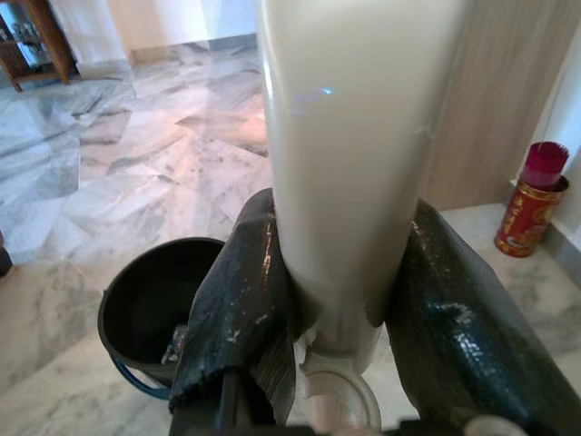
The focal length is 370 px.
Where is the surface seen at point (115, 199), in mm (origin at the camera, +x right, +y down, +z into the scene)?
(-663, -57, 1384)

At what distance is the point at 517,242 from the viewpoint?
98.0 cm

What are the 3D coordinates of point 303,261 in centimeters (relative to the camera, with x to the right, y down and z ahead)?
(0.2, 0.8, 6.3)

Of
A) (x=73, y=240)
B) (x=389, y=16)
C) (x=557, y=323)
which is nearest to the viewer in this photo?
(x=389, y=16)

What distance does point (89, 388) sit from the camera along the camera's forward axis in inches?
33.73

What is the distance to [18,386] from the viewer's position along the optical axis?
34.52 inches

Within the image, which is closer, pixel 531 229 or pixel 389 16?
pixel 389 16

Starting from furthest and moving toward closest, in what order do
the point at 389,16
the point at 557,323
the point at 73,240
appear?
the point at 73,240 > the point at 557,323 > the point at 389,16

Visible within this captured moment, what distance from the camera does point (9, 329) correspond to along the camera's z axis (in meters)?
0.991

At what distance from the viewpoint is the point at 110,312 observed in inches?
27.59

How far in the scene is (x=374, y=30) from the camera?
0.227 feet

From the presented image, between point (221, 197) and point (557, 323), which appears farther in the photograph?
point (221, 197)

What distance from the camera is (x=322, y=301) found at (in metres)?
0.065

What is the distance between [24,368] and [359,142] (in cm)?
113.7

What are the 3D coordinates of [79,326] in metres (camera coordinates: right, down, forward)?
(-0.565, 0.298, 0.976)

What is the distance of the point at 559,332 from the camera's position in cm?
84.6

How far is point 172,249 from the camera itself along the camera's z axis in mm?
794

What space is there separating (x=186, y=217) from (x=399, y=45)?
1.258m

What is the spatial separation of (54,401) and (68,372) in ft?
0.210

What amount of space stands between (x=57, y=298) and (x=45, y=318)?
0.066 m

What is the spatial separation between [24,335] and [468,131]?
1301 millimetres

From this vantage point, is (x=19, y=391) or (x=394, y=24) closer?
(x=394, y=24)

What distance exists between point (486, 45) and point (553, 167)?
0.320 metres
